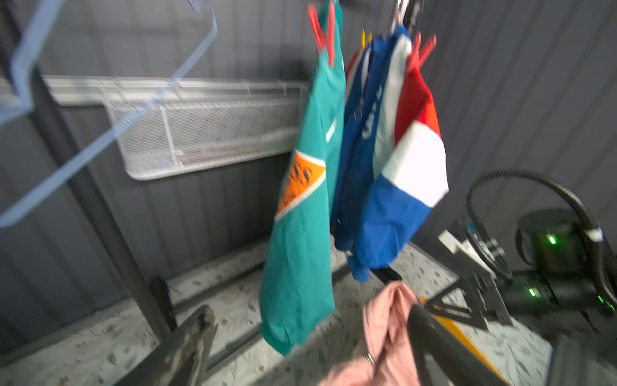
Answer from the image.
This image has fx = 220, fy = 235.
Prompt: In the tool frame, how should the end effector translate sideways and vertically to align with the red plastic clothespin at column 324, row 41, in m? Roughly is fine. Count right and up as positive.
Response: 0.02, 0.12

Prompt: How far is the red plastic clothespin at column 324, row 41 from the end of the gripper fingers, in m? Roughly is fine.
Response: 0.25

